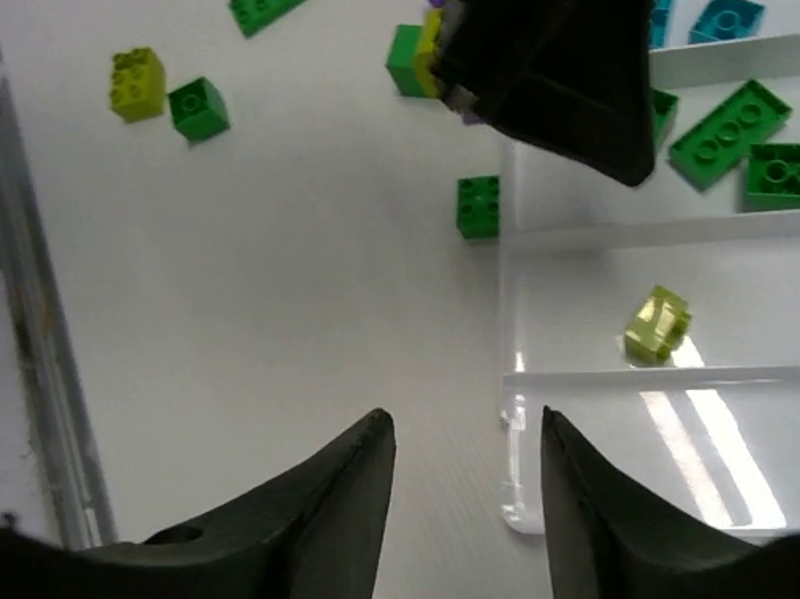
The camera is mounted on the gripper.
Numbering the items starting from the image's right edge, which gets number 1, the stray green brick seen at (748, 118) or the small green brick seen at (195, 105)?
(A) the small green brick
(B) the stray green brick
(B)
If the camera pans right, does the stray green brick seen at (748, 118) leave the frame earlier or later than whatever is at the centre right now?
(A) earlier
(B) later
(B)
